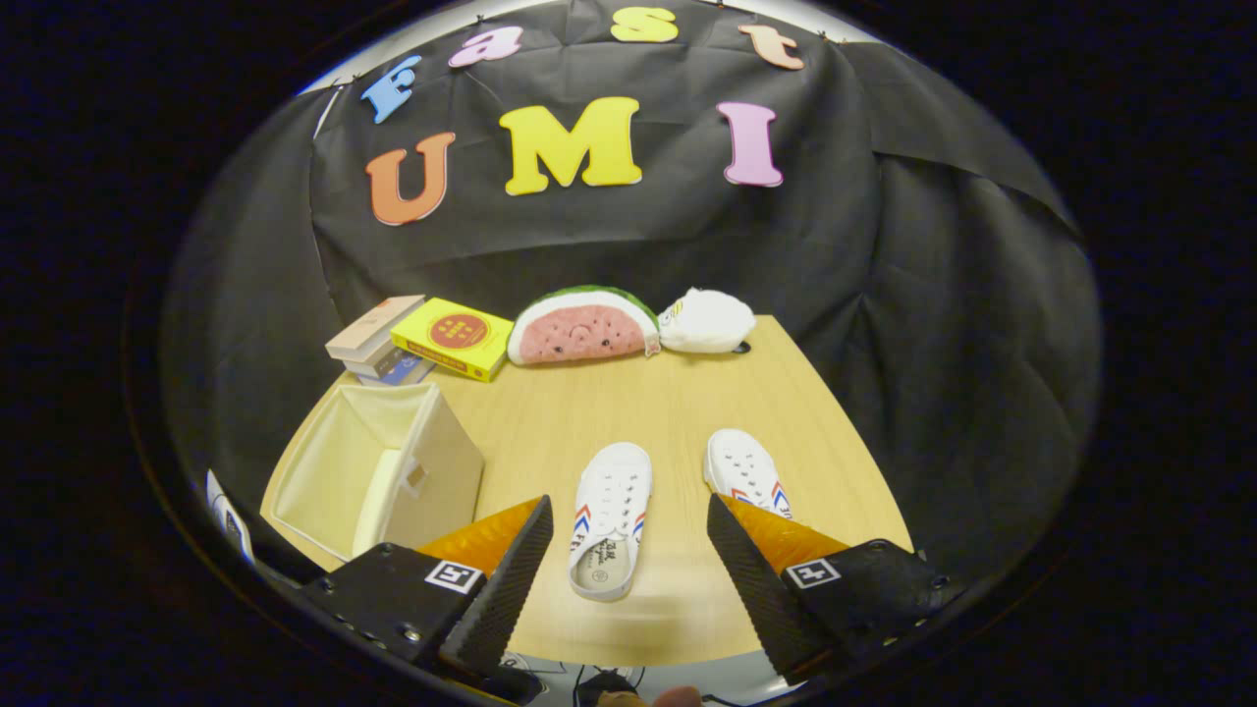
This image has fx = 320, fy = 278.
The width of the white plush at column 707, row 321 is 200 millimeters.
The z-distance from the camera to the watermelon-slice plush at column 586, row 326 is 588 millimeters.
The nearer to the camera, of the wooden table at column 668, row 413 and the white plush at column 707, row 321, is the wooden table.
As the crow flies, the yellow book at column 454, row 337 to the watermelon-slice plush at column 586, row 326 is 294 millimeters.
